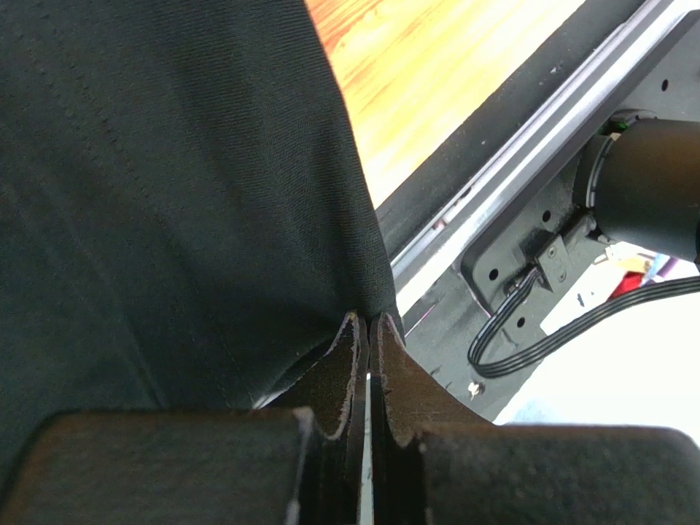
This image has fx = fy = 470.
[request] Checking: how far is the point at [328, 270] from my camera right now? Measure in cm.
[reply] 15.6 cm or so.
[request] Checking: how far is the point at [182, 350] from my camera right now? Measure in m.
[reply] The camera is 0.154 m from the point at [182, 350].
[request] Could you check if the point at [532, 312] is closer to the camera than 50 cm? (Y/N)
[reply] Y
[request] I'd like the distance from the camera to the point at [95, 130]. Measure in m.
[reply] It's roughly 0.123 m from the lens.
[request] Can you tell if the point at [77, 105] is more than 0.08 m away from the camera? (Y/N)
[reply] Y
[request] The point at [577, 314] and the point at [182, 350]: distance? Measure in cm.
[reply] They're about 22.6 cm apart.
